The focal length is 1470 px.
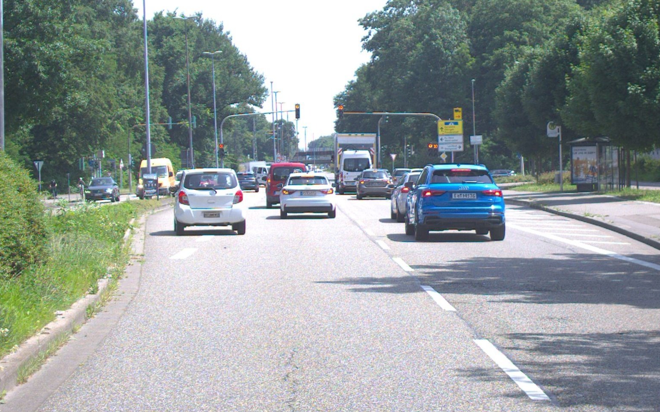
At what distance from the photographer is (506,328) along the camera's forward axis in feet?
45.4

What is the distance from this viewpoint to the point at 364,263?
912 inches

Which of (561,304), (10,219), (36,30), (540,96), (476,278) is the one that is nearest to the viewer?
(10,219)

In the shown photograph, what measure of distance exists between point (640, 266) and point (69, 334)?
40.9ft

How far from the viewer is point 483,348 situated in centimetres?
1218

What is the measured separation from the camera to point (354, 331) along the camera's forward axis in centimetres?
1362

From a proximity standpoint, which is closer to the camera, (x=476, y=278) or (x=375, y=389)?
(x=375, y=389)

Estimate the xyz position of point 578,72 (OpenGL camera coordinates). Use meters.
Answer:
(11.71, 6.26, -68.94)

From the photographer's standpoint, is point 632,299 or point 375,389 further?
point 632,299

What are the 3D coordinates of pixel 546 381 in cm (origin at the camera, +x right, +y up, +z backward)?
(154, -124, -1045)

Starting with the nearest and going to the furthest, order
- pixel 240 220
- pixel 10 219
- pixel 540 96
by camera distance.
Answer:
1. pixel 10 219
2. pixel 240 220
3. pixel 540 96

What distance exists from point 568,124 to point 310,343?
5876cm

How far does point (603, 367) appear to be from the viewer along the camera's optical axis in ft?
36.6

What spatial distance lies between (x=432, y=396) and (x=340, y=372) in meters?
1.26

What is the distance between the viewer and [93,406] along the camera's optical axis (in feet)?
30.0

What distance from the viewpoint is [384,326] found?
45.9 feet

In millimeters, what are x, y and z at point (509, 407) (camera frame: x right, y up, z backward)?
(1127, -1260, -9228)

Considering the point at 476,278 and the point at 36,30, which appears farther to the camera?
the point at 36,30

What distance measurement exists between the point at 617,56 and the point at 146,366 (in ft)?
150

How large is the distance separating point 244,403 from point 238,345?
3353mm

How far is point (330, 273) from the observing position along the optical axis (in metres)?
20.5

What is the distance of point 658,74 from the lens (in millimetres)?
53080

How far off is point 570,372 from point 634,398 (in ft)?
4.11
